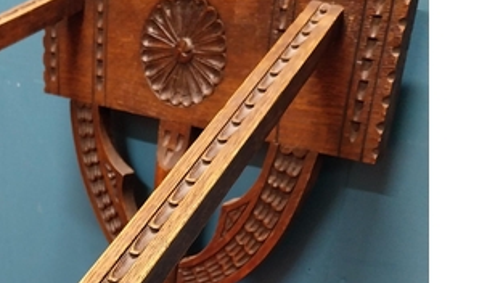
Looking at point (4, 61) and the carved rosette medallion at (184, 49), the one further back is point (4, 61).
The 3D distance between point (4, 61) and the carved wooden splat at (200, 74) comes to 39.1 centimeters.
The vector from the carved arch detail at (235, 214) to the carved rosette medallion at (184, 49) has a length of 18.1 centimeters.
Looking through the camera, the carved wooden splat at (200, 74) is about 105.0 centimeters away.
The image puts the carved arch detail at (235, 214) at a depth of 107.2 centimeters.
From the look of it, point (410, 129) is 95.1 centimeters from the camera.
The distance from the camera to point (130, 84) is 111.2 centimeters.
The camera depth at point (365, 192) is 99.9 centimeters.
